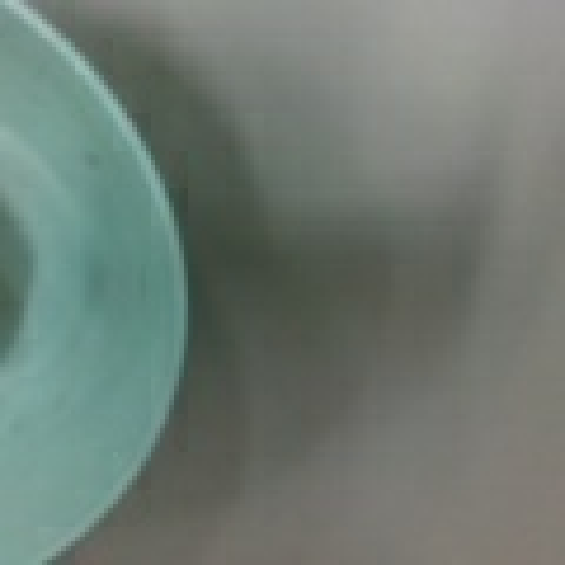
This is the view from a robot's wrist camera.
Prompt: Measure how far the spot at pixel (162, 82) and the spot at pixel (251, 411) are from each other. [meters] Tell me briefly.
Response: 0.087 m or so.

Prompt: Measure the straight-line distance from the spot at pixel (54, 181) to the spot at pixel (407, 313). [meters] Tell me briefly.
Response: Approximately 0.094 m.

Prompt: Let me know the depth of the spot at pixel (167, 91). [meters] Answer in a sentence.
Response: Its depth is about 0.171 m.

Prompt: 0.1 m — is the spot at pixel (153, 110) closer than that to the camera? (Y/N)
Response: N.

